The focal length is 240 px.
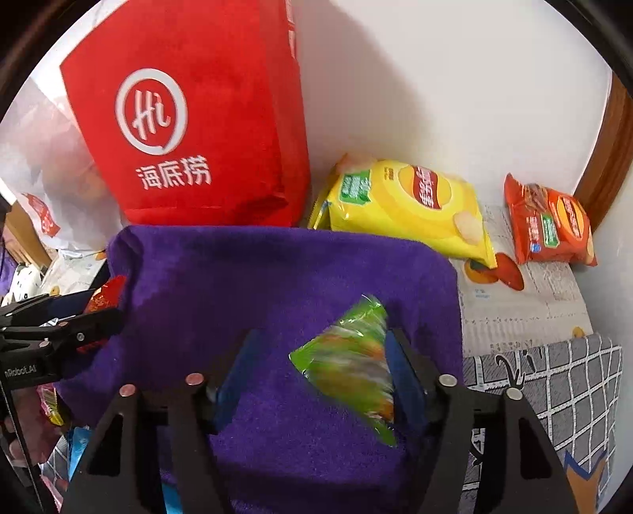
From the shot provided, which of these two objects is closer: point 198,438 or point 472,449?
point 198,438

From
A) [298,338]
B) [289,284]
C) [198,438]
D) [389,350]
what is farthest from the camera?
[289,284]

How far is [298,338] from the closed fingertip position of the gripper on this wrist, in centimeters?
5.0

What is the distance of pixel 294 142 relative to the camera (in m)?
0.192

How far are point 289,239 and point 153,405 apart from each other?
0.160m

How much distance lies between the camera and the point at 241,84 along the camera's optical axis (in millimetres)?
117

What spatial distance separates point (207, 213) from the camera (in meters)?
0.213

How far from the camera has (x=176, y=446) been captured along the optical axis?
0.140ft

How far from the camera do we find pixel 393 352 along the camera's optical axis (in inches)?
3.85

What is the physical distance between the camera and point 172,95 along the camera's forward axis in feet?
0.395

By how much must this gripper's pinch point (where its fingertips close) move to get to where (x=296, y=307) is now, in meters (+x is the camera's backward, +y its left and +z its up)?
(-0.060, 0.021, 0.007)

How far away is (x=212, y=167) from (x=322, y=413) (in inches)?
7.92

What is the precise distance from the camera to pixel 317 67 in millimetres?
188

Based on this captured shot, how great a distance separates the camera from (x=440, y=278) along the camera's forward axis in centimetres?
17.1

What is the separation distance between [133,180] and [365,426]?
0.990 ft

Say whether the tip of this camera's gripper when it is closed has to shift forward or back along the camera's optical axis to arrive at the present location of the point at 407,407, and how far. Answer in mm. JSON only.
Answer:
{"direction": "back", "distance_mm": 54}

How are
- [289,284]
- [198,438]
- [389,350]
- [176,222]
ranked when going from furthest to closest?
[176,222] → [289,284] → [389,350] → [198,438]

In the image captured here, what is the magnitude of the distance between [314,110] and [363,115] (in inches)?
2.15

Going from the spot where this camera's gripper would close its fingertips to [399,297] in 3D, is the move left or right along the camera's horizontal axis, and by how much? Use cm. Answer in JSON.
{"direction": "right", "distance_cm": 5.8}

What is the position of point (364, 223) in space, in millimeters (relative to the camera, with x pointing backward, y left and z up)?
(-206, -37, 39)

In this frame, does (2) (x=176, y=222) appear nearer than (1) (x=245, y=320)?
No

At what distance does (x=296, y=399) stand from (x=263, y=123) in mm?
187

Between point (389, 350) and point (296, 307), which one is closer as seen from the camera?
point (389, 350)

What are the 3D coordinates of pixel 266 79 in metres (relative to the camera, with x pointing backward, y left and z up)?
(-0.114, 0.034, 0.117)

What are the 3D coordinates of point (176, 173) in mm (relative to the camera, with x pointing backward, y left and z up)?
(-180, 130, 86)

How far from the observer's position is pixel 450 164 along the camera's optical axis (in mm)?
257
